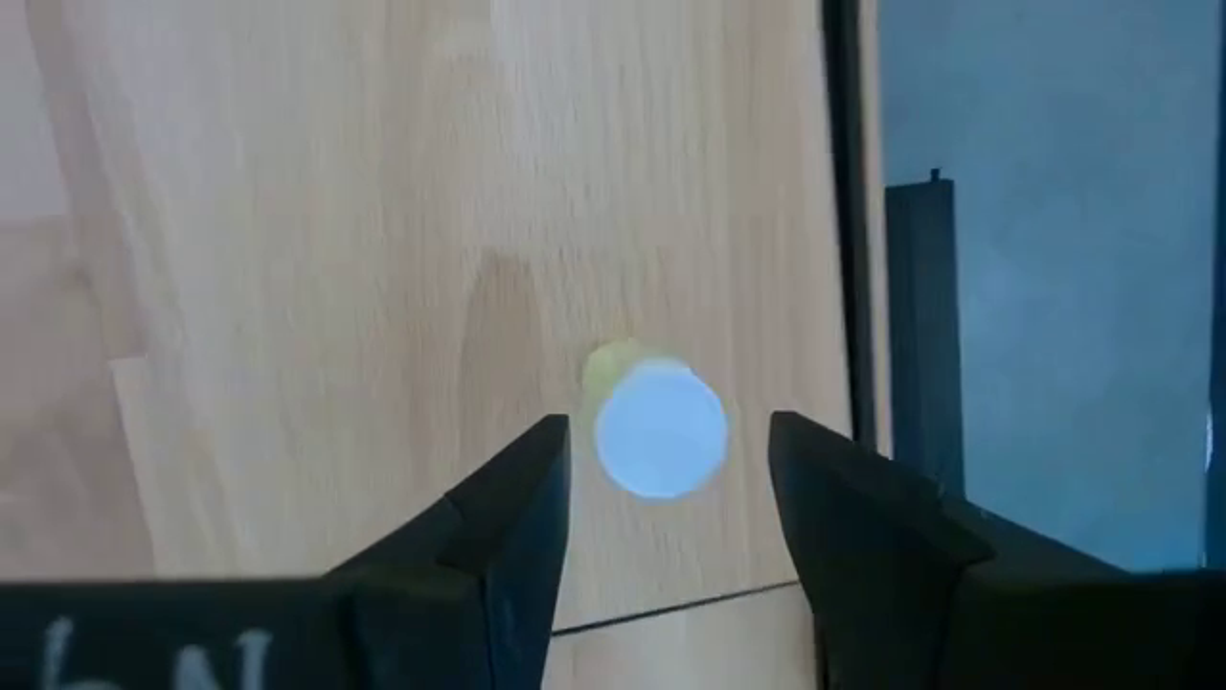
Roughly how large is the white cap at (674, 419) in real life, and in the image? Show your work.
Actual size ≈ 2.6 cm
Edges: (614, 480), (707, 387)
Apparent size = √((707 − 614)² + (480 − 387)²) = 132 px
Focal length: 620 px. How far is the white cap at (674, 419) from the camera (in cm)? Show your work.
Depth = focal length × actual size ÷ apparent size = 620 × 2.6 ÷ 132 = 12.2 cm
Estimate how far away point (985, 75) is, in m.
1.143
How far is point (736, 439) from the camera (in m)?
0.190
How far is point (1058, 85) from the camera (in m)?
1.169
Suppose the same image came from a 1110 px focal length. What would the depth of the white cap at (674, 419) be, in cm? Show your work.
Depth = focal length × actual size ÷ apparent size = 1110 × 2.6 ÷ 132 = 21.9 cm
